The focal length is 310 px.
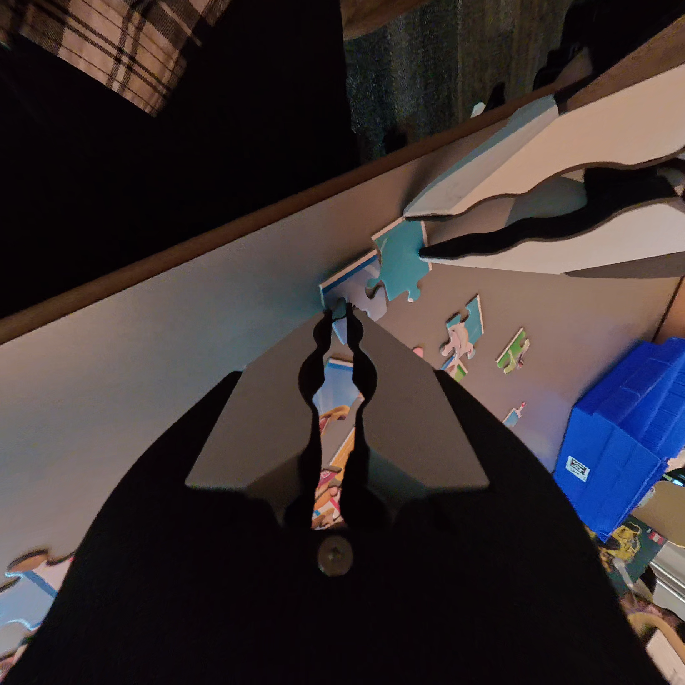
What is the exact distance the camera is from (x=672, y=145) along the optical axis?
0.100 meters

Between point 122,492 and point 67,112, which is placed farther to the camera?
point 67,112

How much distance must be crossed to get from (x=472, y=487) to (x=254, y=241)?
10.8 cm

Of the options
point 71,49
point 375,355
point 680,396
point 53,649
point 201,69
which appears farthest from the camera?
point 680,396

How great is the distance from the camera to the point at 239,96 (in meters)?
0.205

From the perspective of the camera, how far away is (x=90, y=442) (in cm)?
11.9

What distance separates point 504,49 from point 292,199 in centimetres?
129.2

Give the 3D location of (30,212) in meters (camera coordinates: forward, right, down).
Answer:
(0.171, -0.175, -0.072)

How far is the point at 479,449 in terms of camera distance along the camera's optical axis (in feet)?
0.233

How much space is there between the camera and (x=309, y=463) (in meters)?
0.072

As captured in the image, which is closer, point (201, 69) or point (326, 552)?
point (326, 552)

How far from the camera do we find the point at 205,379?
0.440 ft

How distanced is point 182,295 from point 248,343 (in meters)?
0.034

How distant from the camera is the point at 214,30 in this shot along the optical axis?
18.1 cm

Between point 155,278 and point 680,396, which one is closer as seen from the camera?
point 155,278

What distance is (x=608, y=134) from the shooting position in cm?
10.1

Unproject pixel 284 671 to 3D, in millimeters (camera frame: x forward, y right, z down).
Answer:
(38, -7, 41)

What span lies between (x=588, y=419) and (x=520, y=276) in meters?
0.335

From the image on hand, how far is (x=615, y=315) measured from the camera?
0.388 metres

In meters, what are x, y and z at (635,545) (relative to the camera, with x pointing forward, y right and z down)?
(1.504, 1.397, 0.973)

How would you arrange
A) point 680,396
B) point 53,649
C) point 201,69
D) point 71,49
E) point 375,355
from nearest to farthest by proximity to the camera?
point 53,649
point 375,355
point 71,49
point 201,69
point 680,396

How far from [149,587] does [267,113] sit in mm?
264

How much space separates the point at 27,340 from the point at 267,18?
0.751 ft
